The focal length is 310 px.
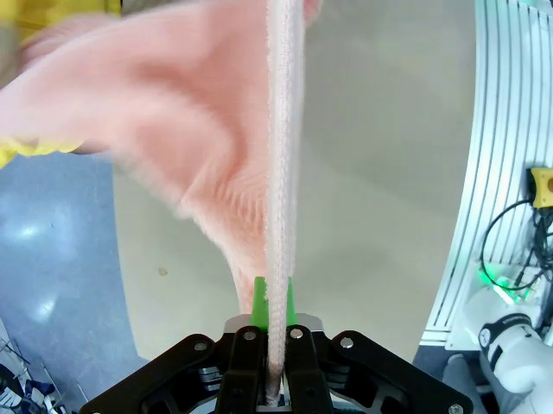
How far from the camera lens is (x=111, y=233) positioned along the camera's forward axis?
1.627 m

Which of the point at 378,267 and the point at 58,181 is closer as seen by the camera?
the point at 378,267

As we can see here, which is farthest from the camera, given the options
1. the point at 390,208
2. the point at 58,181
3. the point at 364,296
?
the point at 58,181

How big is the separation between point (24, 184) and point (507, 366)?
2.585 meters

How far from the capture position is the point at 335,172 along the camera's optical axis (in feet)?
1.500

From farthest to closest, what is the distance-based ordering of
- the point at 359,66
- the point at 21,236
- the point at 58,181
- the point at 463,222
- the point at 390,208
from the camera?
the point at 21,236
the point at 58,181
the point at 463,222
the point at 390,208
the point at 359,66

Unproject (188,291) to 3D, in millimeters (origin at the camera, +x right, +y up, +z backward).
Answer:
(-164, -149, -563)

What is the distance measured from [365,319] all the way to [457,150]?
1.059ft

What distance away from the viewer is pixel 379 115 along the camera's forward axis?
0.422 m

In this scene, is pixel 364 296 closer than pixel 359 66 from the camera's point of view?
No

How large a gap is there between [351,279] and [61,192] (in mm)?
1858

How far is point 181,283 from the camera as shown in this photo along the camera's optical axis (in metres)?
0.561

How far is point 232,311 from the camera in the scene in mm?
559

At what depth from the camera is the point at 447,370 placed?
1.408 meters

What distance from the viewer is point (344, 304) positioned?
1.690 feet

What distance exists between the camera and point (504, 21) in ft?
1.435

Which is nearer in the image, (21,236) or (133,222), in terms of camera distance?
(133,222)

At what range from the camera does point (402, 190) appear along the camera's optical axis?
44.6 cm

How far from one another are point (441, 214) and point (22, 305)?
3.127 meters

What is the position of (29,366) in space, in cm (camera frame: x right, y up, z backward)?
(-271.4, -170.0, -236.9)

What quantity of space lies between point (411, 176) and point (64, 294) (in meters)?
2.365

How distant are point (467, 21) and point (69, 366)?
3298 mm

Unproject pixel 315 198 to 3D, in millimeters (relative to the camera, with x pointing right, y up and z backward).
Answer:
(60, 20, -473)
